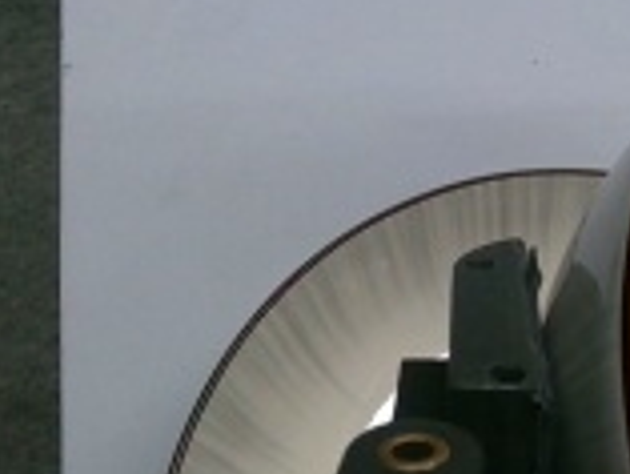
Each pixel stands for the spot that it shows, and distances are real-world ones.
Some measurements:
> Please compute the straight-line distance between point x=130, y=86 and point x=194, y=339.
Best guess: 0.080 meters.
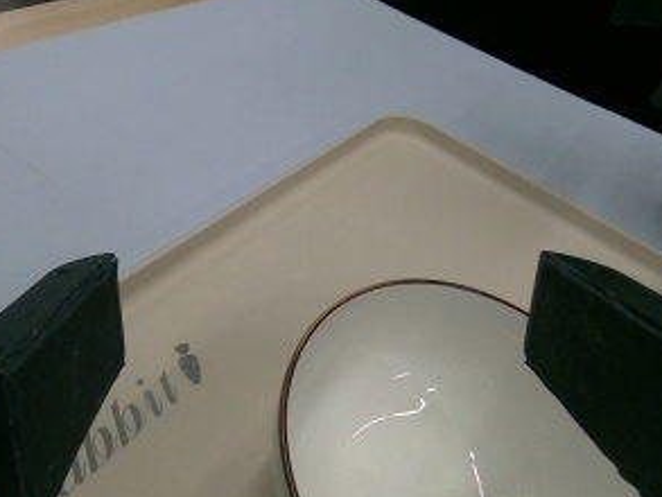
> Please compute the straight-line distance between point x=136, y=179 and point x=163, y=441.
Best guess: 0.154 meters.
